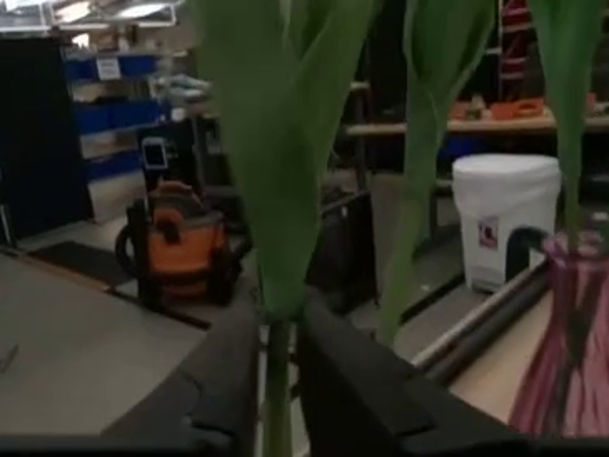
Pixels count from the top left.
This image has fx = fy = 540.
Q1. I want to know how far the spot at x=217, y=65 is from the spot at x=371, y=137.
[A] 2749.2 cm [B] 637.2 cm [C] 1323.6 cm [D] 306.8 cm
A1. D

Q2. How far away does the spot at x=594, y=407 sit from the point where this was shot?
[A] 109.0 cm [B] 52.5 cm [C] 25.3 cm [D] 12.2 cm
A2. C

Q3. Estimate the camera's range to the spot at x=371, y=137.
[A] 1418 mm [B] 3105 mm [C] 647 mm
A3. B

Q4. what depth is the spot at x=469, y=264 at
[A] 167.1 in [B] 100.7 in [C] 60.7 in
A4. B

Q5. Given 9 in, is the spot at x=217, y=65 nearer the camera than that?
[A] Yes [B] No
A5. A

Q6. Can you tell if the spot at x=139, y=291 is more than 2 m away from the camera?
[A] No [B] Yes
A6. B

